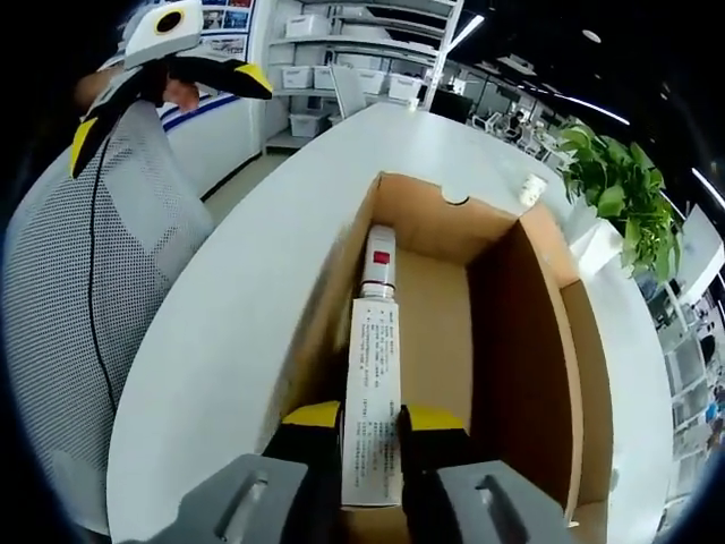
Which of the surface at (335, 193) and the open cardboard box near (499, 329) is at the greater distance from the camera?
The surface at (335, 193).
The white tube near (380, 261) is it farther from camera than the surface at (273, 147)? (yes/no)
No.
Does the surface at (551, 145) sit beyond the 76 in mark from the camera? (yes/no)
Yes.
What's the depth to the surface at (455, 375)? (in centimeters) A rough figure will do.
Roughly 19 cm.
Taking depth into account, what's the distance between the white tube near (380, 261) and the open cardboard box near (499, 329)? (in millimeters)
Roughly 126 mm.
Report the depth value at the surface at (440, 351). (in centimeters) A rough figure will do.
Roughly 20 cm.
